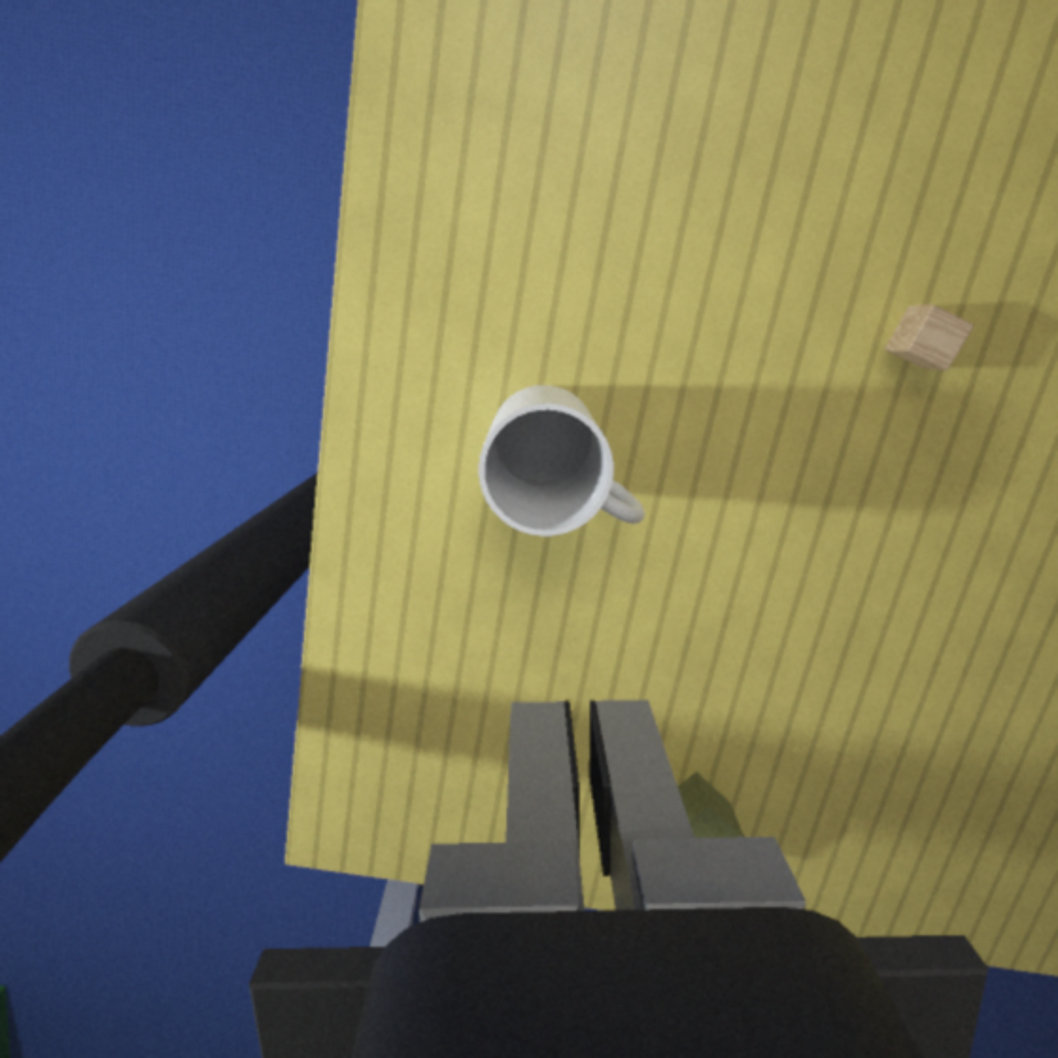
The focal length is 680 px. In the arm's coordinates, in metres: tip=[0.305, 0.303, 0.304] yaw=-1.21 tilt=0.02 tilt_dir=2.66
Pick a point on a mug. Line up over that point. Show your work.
Mug: pixel (550, 465)
Spot straight below the gripper: (548, 455)
Offset right in the image: about 0.001 m
Offset up in the image: about -0.008 m
Image right, in the arm's axes = (cos(yaw), sin(yaw)) = (cos(-1.21), sin(-1.21)) = (0.353, -0.936)
Image up, in the arm's axes = (-sin(yaw), cos(yaw)) = (0.936, 0.353)
Move = offset right * image right + offset up * image up = 0.001 * (0.353, -0.936) + (-0.008) * (0.936, 0.353) = (-0.007, -0.004) m
Goal = tip + move = (0.305, 0.303) + (-0.007, -0.004) = (0.298, 0.299) m
Length of the move = sqrt((-0.007)^2 + (-0.004)^2) = 0.008 m
Already lined up (within 0.02 m)? 0.008 < 0.02, so yes
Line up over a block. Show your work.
Block: pixel (707, 809)
Spot straight below the gripper: (548, 455)
Offset right in the image: about 0.117 m
Offset up in the image: about -0.268 m
Image right, in the arm's axes = (cos(yaw), sin(yaw)) = (cos(-1.21), sin(-1.21)) = (0.353, -0.936)
Image up, in the arm's axes = (-sin(yaw), cos(yaw)) = (0.936, 0.353)
Move = offset right * image right + offset up * image up = 0.117 * (0.353, -0.936) + (-0.268) * (0.936, 0.353) = (-0.210, -0.204) m
Goal = tip + move = (0.305, 0.303) + (-0.210, -0.204) = (0.095, 0.099) m
Length of the move = sqrt((-0.210)^2 + (-0.204)^2) = 0.293 m
Already lined up (within 0.02 m)? 0.293 >= 0.02, so no
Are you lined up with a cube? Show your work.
Cube: pixel (928, 337)
Spot straight below the gripper: (548, 455)
Offset right in the image: about 0.240 m
Offset up in the image: about 0.075 m
Image right, in the arm's axes = (cos(yaw), sin(yaw)) = (cos(-1.21), sin(-1.21)) = (0.353, -0.936)
Image up, in the arm's axes = (-sin(yaw), cos(yaw)) = (0.936, 0.353)
Move = offset right * image right + offset up * image up = 0.240 * (0.353, -0.936) + 0.075 * (0.936, 0.353) = (0.155, -0.198) m
Goal = tip + move = (0.305, 0.303) + (0.155, -0.198) = (0.460, 0.105) m
Length of the move = sqrt(0.155^2 + (-0.198)^2) = 0.251 m
Lined up (within 0.02 m)? 0.251 >= 0.02, so no
